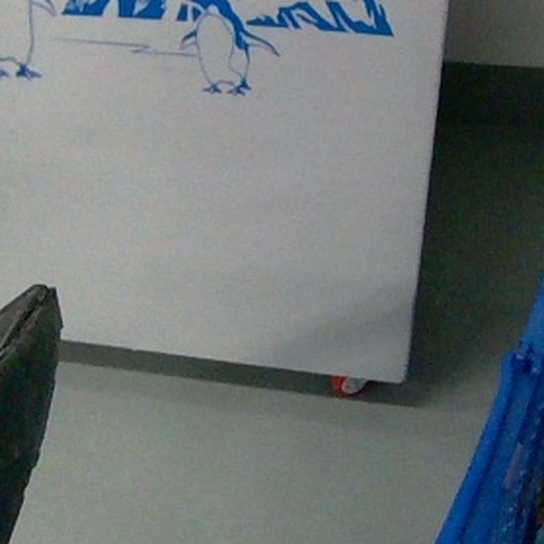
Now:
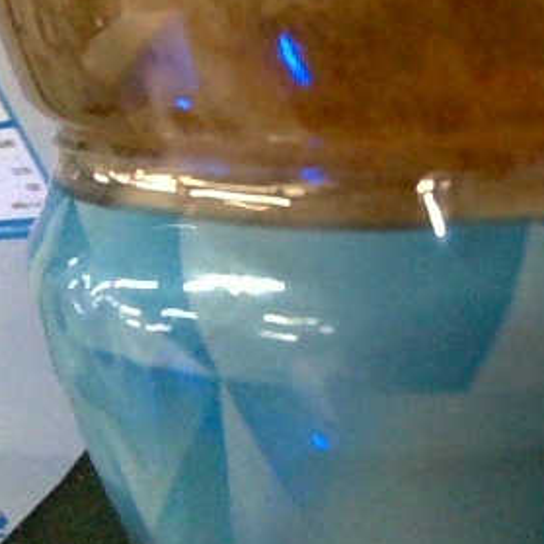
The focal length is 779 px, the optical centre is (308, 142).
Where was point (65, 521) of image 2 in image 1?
on the gripper
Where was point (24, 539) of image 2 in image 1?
on the gripper
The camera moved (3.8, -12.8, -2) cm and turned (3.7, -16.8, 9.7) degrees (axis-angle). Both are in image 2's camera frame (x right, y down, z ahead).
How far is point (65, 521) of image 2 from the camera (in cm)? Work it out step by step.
Match in image 1: it moves with the camera, so can't triangulate
Estimated depth ≈ 7.1 cm
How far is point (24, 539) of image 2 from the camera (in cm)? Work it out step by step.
Match in image 1: it moves with the camera, so can't triangulate
Estimated depth ≈ 6.8 cm
